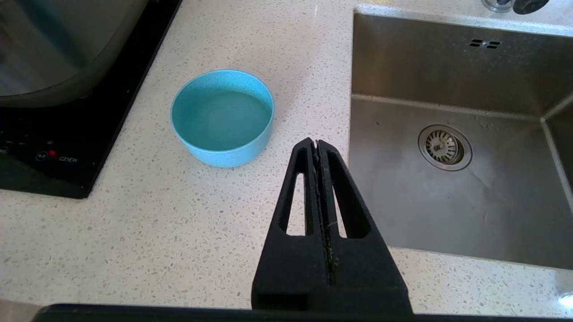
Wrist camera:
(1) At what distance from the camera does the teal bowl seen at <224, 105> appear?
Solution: Roughly 38.5 cm.
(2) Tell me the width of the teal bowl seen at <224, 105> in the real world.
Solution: Roughly 12.3 cm.
